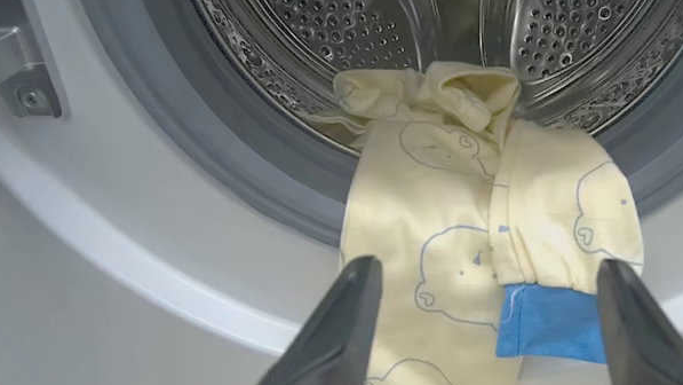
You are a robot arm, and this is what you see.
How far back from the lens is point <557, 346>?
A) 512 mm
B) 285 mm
B
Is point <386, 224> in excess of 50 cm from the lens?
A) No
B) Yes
A
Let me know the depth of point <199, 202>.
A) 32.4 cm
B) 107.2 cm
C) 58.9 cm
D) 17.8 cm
A
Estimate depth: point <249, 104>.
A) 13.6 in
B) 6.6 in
A
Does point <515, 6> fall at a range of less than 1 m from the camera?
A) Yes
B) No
A
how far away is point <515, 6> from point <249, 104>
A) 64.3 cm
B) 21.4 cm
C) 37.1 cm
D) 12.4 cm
C
